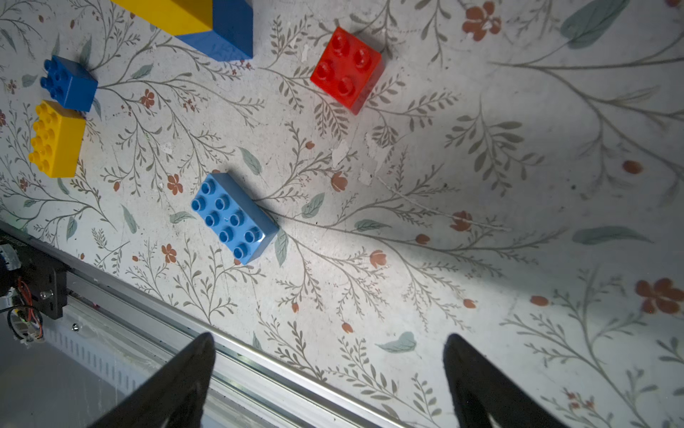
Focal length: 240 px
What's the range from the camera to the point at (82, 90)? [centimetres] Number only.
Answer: 22.4
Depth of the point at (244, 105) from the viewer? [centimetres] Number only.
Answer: 18.4
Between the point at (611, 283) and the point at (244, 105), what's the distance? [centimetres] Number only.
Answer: 25.2
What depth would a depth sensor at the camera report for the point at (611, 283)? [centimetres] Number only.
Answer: 12.9
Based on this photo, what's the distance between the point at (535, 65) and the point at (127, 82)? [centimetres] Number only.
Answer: 31.1
